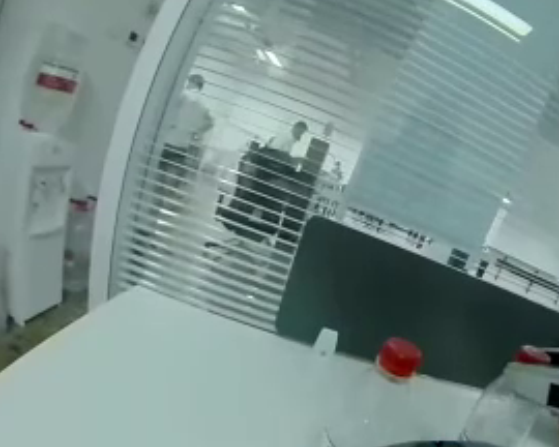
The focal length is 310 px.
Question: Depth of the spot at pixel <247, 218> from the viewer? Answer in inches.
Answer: Around 26 inches

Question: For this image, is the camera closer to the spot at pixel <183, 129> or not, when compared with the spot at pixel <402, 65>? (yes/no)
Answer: No

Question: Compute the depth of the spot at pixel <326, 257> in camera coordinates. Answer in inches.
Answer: Around 22 inches

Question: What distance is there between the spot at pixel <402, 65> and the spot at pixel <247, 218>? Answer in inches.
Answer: Around 16 inches

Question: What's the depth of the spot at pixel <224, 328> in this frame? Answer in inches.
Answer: Around 24 inches

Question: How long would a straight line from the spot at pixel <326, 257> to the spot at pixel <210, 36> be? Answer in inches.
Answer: Around 19 inches

